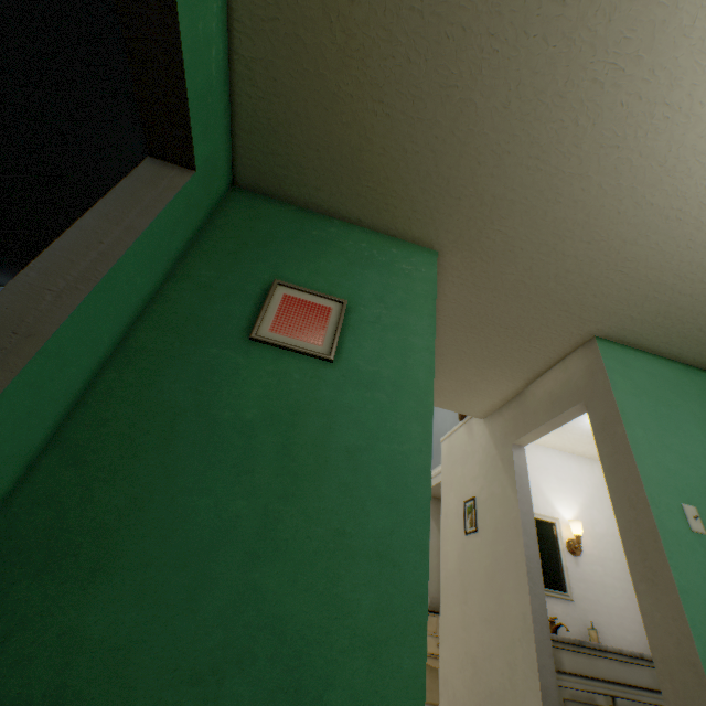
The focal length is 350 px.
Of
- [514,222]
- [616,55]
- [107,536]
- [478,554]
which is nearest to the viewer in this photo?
[107,536]

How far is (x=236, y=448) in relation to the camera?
1179mm

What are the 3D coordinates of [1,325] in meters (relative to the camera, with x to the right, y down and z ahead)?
(-0.93, -0.07, 0.94)

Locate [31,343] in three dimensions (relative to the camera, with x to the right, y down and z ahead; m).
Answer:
(-0.85, -0.02, 0.93)

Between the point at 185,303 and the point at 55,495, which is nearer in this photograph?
the point at 55,495

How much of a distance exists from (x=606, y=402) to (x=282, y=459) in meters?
2.04

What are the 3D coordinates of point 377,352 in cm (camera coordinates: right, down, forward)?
(11, 0, 155)

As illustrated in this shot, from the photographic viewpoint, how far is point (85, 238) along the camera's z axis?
1.16 meters

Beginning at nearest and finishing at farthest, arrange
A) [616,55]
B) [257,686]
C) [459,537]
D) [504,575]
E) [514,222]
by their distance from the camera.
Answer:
1. [257,686]
2. [616,55]
3. [514,222]
4. [504,575]
5. [459,537]

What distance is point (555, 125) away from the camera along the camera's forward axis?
59.2 inches

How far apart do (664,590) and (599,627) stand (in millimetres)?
1877

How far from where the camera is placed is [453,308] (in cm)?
242

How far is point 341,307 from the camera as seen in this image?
1638 mm

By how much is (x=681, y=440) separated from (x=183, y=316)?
275cm

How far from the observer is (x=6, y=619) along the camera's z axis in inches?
32.8

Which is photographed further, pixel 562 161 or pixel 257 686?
pixel 562 161

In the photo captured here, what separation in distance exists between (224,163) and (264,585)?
1.82 meters

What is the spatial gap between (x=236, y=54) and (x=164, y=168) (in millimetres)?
570

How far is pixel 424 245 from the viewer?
2068 mm

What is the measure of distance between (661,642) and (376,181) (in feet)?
8.17

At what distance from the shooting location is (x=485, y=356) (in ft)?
9.09

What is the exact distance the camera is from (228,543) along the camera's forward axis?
102cm
